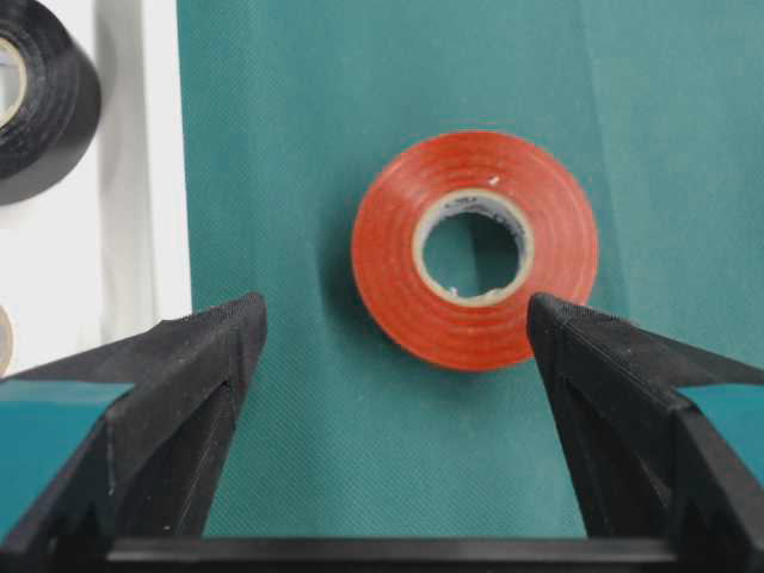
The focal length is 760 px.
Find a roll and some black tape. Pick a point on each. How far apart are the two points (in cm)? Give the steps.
Roll: at (490, 173), depth ≈ 23.2 cm
Black tape: at (45, 137), depth ≈ 23.9 cm
Gap across the image ≈ 14.0 cm
Depth gap = 23.9 - 23.2 = 0.7 cm
Distance = √(gap across the image² + depth gap²) = √(14.0² + 0.7²) = 14.0 cm
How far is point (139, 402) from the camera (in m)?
0.106
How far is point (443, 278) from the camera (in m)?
0.245
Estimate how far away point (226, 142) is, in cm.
25.8
